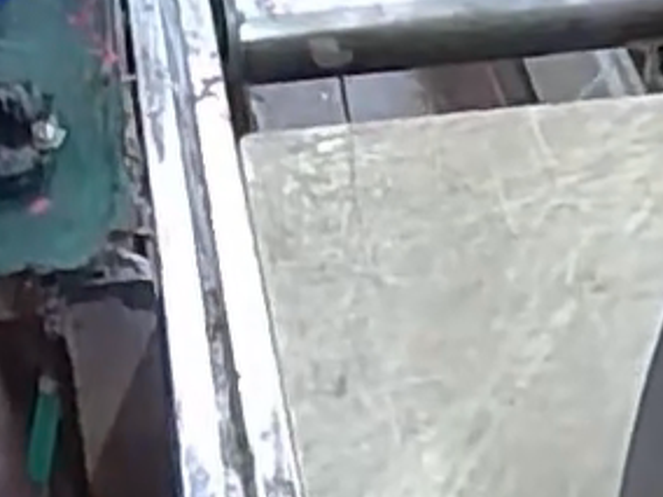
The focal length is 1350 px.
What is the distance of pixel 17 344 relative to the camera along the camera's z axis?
0.83 m

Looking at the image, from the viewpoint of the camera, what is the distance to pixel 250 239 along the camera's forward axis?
1.845 ft

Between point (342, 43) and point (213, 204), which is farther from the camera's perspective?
point (342, 43)

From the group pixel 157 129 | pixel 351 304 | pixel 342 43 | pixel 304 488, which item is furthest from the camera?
pixel 342 43

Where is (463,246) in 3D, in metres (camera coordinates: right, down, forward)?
(0.054, -0.001, 0.568)

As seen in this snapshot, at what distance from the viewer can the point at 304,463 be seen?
1.626ft

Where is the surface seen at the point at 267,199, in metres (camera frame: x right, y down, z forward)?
(-0.028, -0.021, 0.578)

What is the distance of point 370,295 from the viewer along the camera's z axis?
0.55m

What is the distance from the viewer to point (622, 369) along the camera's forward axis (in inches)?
20.85

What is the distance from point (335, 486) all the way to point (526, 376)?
0.09 m

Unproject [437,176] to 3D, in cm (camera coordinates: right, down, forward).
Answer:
(4.5, -3.1, 58.7)

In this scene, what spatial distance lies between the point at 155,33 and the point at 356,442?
243mm

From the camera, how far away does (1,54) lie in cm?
59.6

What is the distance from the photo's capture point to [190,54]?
2.079 feet

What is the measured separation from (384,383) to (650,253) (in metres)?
0.13

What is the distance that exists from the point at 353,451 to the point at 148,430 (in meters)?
0.15

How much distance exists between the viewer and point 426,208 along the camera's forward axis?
576 mm

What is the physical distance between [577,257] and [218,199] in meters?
0.15

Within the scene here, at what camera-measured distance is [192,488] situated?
19.06 inches

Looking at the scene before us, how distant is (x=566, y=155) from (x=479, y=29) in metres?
0.12

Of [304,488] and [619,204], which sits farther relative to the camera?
[619,204]

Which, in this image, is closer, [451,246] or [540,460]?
[540,460]

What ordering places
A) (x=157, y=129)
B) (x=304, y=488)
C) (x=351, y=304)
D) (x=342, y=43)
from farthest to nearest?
1. (x=342, y=43)
2. (x=157, y=129)
3. (x=351, y=304)
4. (x=304, y=488)
